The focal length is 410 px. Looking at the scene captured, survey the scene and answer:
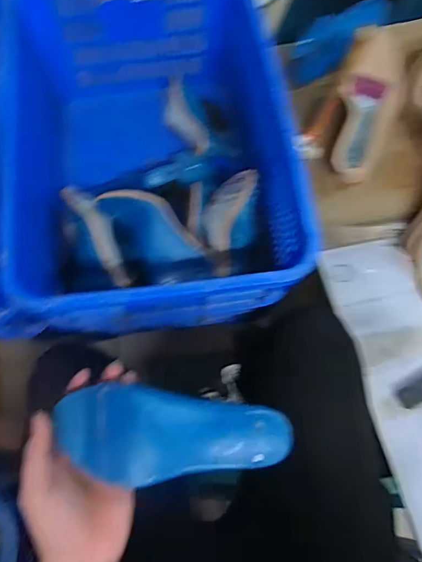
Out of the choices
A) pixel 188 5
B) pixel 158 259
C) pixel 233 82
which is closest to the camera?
pixel 158 259

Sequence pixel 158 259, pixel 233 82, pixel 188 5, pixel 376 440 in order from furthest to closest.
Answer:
pixel 233 82, pixel 188 5, pixel 158 259, pixel 376 440

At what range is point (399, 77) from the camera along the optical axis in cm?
74.8

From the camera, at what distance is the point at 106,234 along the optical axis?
70.7cm

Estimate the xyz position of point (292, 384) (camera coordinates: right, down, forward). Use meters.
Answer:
(0.121, 0.157, 0.658)

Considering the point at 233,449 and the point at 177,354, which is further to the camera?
the point at 177,354

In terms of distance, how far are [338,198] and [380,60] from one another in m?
0.276

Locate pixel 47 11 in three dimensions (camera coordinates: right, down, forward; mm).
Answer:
(-316, -519, 722)

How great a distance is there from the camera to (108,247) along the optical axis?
2.319 feet

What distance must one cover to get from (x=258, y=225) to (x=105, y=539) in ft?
1.668

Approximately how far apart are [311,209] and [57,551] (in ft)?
1.532

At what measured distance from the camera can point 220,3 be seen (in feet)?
2.514

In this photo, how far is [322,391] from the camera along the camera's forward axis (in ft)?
2.068

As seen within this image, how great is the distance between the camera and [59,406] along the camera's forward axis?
401mm

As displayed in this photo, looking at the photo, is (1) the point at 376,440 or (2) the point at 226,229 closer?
(1) the point at 376,440

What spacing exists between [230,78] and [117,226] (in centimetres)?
43.0

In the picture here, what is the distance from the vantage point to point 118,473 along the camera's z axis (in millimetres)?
379

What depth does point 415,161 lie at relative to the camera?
0.755 meters

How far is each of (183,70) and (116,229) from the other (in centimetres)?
43.9

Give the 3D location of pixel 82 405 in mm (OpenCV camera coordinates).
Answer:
(-127, 119, 392)

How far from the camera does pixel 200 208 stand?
2.501 ft

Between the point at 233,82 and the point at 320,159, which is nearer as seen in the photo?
the point at 320,159

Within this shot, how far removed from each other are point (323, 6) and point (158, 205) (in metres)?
0.975
